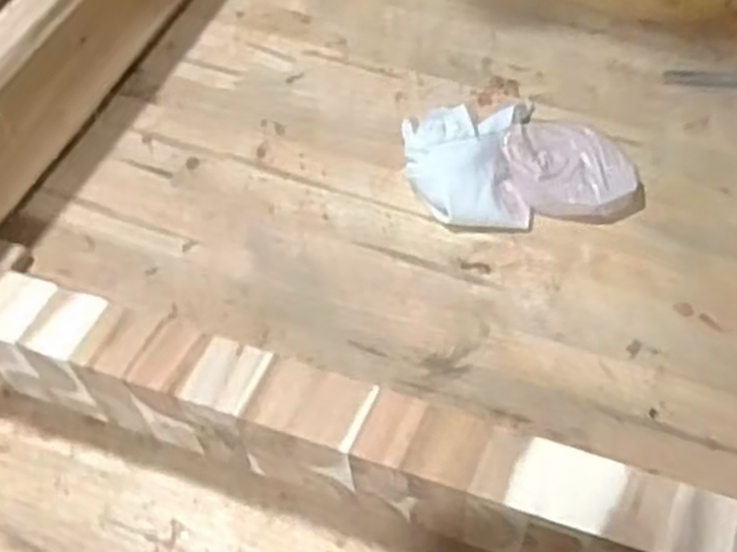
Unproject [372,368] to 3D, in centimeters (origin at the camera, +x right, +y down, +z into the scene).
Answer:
(0.5, 7.5, 69.0)

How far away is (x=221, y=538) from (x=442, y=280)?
0.898 feet

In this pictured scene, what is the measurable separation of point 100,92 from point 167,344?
37.5 centimetres

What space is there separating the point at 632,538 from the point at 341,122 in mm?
510

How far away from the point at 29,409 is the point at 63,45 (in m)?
0.327

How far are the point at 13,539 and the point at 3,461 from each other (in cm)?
6.5

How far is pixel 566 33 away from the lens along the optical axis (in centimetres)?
89.5

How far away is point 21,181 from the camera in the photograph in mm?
804

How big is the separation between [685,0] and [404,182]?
1.178 ft

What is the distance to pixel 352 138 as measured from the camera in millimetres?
844

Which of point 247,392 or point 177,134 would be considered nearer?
point 247,392

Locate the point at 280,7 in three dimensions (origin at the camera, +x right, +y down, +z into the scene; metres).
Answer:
(-0.085, -0.275, 0.957)

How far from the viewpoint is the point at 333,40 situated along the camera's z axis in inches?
36.34

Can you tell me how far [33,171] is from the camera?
32.06 inches

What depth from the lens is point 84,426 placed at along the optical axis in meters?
0.675

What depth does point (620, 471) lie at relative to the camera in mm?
506

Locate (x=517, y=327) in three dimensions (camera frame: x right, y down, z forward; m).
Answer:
(0.124, 0.043, 0.705)

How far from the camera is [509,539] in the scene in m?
0.545

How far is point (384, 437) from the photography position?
0.536 m
